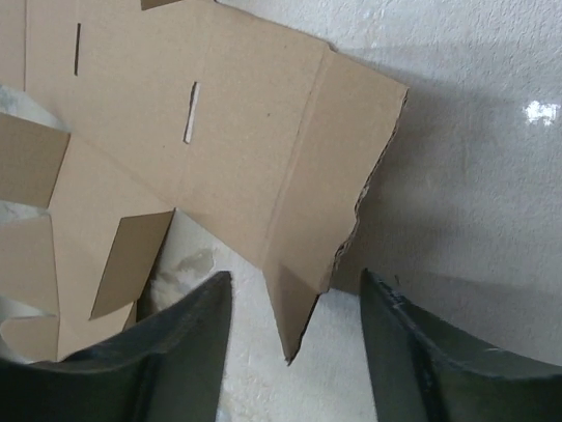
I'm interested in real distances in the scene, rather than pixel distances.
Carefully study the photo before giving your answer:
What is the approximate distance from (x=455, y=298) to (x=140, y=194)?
17.8cm

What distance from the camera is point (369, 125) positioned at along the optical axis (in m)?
0.108

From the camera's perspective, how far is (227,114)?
0.186m

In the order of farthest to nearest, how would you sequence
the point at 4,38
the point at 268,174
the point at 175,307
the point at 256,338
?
the point at 4,38 → the point at 256,338 → the point at 268,174 → the point at 175,307

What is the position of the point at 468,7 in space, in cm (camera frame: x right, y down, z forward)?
(5.6, -6.0, 12.0)

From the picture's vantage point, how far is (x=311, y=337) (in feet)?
0.581

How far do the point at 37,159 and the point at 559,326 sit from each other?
290 mm

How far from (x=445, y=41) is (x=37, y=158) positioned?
25.0cm

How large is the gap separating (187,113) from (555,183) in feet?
0.518

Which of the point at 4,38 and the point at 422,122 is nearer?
the point at 422,122

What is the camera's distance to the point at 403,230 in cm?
14.3

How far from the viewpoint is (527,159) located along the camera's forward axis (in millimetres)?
116

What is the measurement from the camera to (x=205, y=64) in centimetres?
19.0

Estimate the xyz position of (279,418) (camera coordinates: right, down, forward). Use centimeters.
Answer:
(-0.1, 10.3, 19.8)

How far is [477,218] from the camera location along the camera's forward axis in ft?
0.417

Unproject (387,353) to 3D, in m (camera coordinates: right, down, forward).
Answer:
(0.026, 0.035, 0.097)

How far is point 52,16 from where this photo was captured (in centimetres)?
26.4

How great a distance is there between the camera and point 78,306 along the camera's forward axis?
312 millimetres

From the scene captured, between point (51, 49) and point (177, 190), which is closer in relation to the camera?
point (177, 190)

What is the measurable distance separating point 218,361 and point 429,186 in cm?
8.8

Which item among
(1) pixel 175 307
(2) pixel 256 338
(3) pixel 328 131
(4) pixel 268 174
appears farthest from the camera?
(2) pixel 256 338

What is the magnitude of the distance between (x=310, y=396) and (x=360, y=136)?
12.8 cm

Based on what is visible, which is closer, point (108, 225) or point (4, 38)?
point (108, 225)
